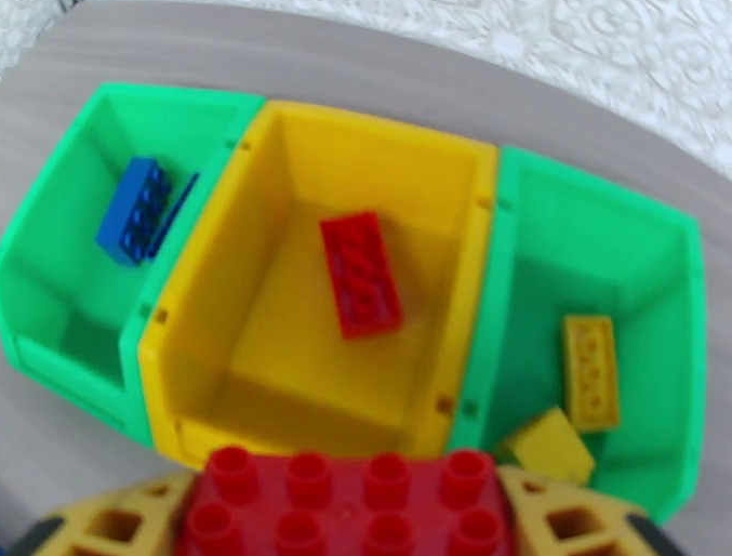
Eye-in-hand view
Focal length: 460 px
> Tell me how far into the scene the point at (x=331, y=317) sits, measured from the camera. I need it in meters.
0.249 m.
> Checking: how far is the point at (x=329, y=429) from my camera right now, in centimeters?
22.3 cm.
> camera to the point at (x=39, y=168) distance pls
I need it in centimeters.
30.2 cm.
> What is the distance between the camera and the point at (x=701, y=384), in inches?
6.2 in.
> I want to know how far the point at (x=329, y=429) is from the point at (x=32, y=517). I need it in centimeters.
21.0 cm.
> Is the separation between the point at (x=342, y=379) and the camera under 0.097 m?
No.
